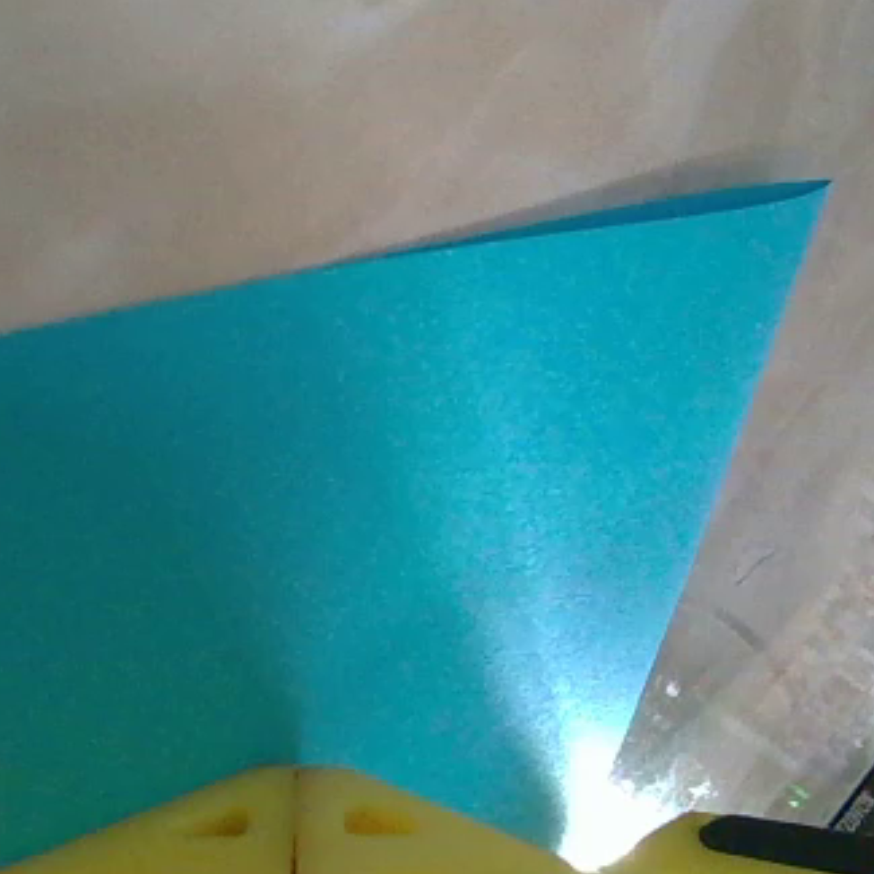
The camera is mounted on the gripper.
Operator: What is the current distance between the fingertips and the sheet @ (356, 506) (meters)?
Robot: 0.032 m
